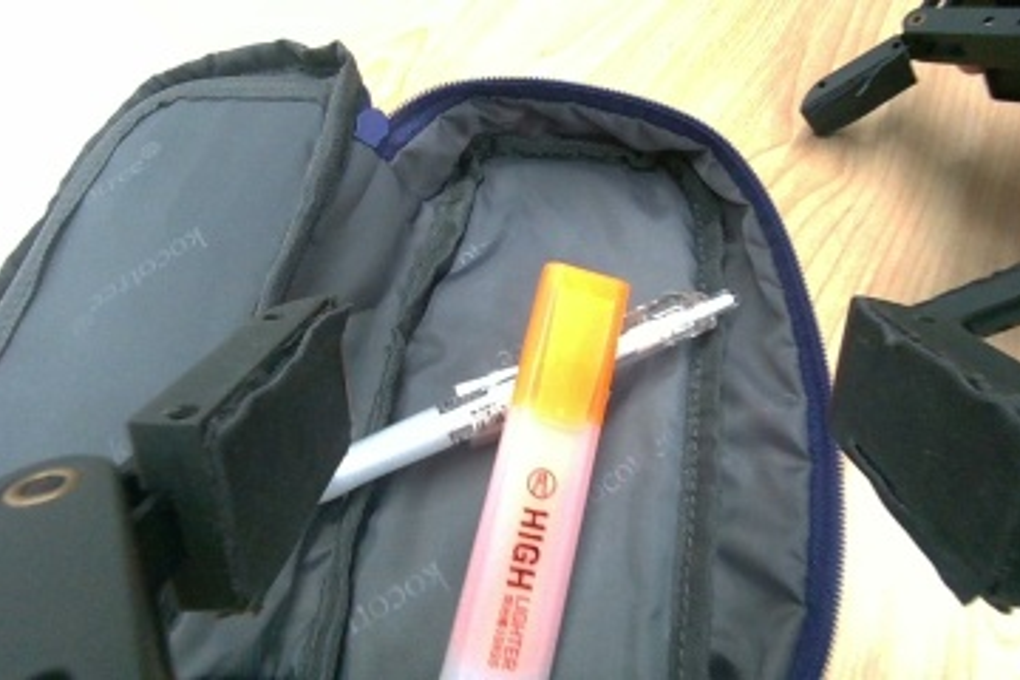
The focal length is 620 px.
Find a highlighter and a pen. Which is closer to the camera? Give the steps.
Highlighter: at (528, 525), depth: about 14.7 cm
Pen: at (678, 315), depth: about 18.1 cm
Depths: 14.7 < 18.1
Closer to the camera: highlighter
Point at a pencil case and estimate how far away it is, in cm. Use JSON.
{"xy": [253, 194], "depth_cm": 17.8}
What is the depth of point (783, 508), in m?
0.163
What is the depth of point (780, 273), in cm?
17.9
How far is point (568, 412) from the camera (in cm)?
15.4
